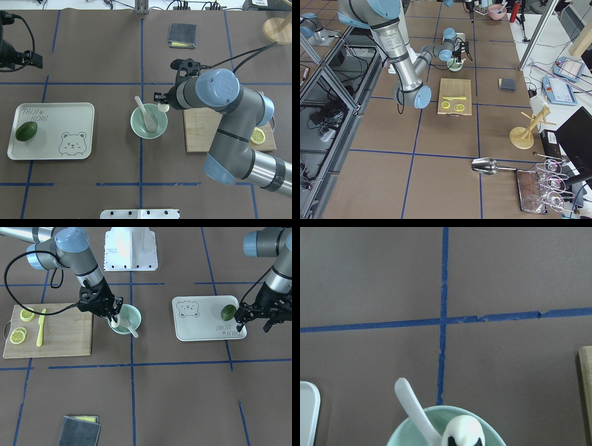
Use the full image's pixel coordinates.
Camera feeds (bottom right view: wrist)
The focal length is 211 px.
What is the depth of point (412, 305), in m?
0.33
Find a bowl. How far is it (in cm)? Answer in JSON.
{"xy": [406, 432], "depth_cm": 22.9}
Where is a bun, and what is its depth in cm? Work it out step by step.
Pixel: (463, 431)
Edges: (445, 430), (482, 430)
Size in the image = 482 - 445 = 37 px
True size ≈ 3.3 cm
Depth = focal length · true size / size in the image = 211 · 3.3 / 37 = 18.8 cm
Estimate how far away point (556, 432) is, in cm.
22.9
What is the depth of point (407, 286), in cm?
34.1
